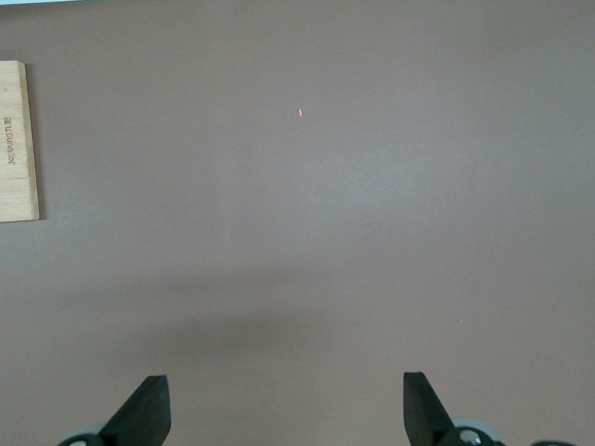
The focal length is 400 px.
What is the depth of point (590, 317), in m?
0.63
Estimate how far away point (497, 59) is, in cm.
61.1
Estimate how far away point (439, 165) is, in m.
0.62
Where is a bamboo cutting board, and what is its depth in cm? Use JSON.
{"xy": [9, 198], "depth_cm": 59.6}
